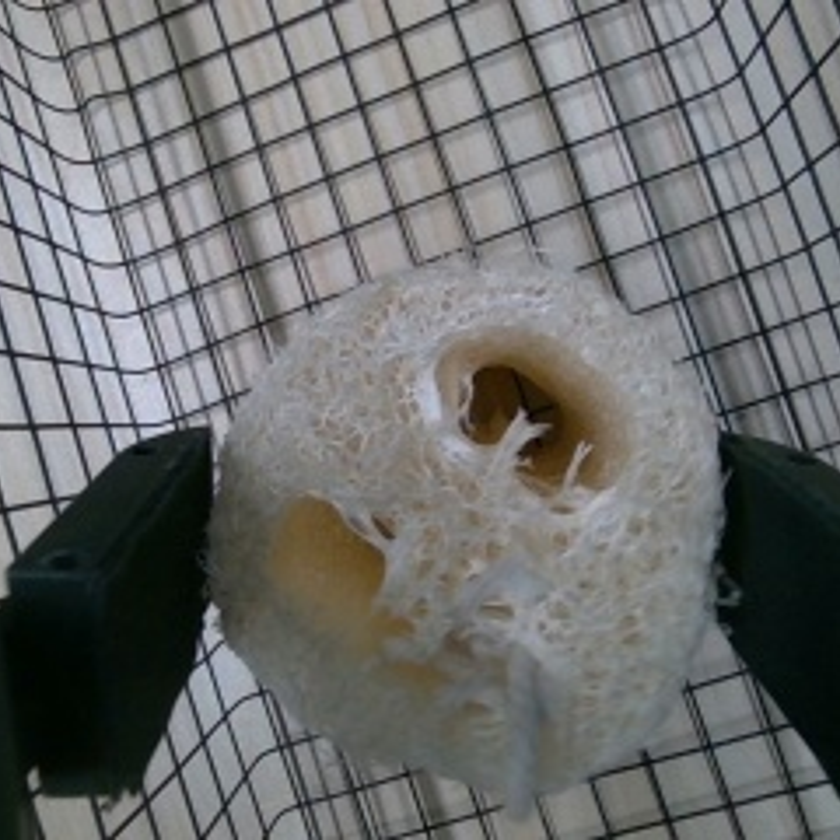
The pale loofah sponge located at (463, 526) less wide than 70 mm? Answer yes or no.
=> Yes.
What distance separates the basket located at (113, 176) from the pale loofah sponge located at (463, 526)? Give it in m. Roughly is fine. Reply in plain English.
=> The straight-line distance between the basket located at (113, 176) and the pale loofah sponge located at (463, 526) is 0.14 m.
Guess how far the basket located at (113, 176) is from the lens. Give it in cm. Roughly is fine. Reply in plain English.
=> Looking through the camera, the basket located at (113, 176) is about 18 cm away.
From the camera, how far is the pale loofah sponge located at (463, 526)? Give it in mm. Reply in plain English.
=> The camera sees the pale loofah sponge located at (463, 526) at a depth of 78 mm.
